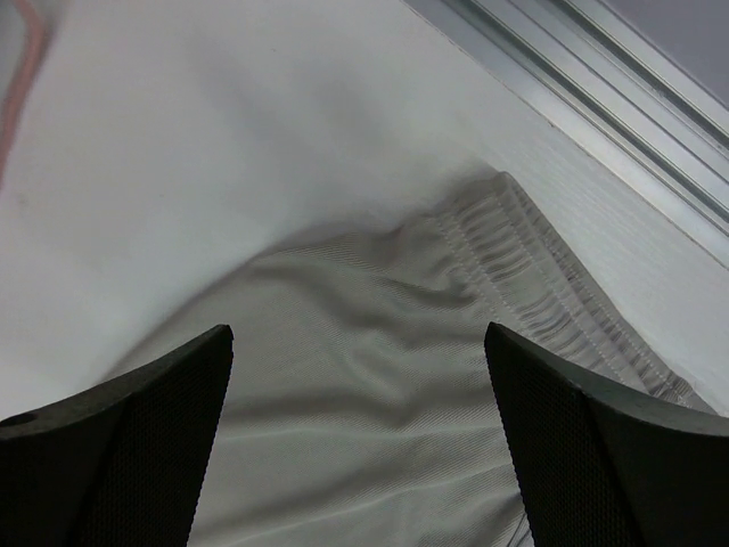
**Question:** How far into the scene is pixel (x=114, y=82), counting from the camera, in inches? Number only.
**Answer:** 8.0

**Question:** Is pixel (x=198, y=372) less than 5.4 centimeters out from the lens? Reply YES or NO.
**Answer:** NO.

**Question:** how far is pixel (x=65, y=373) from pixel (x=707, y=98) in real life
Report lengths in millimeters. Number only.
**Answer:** 355

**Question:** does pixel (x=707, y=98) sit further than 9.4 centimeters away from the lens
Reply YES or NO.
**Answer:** YES.

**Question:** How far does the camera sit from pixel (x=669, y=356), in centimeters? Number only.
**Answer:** 20.6

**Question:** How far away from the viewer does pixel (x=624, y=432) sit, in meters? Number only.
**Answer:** 0.073

